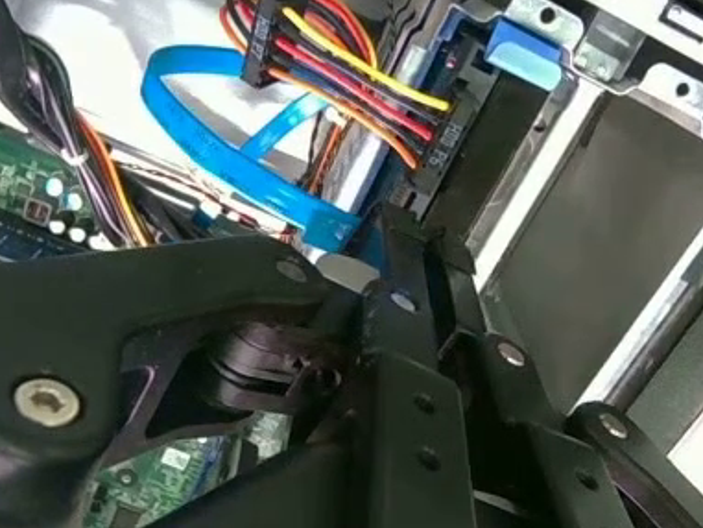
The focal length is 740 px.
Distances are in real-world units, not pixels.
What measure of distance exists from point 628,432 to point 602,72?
0.285 ft

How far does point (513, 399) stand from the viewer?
111mm

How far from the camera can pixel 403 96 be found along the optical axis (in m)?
0.171

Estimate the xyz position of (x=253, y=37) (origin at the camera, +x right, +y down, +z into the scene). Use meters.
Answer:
(-0.023, -0.053, 0.173)

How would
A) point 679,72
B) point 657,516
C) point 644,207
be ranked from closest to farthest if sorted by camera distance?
point 657,516, point 679,72, point 644,207

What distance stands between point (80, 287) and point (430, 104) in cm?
10.4

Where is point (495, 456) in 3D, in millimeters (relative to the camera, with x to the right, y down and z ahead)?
(21, 28, 105)

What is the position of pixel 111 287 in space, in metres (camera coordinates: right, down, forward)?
(-0.029, 0.003, 0.088)

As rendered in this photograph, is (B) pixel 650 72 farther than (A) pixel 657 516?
Yes

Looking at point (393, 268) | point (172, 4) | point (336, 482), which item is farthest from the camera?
point (172, 4)

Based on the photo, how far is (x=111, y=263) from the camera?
0.092 m

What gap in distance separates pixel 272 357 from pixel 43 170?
252 mm

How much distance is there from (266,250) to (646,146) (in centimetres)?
18.3

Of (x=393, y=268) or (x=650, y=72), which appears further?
(x=650, y=72)

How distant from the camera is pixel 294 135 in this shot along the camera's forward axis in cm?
32.7

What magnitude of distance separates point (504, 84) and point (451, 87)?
0.012 metres

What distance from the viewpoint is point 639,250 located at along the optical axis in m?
0.228

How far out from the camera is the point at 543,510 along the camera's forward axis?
87 mm

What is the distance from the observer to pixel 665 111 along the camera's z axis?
183 mm

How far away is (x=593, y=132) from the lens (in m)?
0.310

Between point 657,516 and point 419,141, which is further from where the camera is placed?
point 419,141

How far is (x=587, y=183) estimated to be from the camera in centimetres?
29.4

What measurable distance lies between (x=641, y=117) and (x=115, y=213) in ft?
0.643
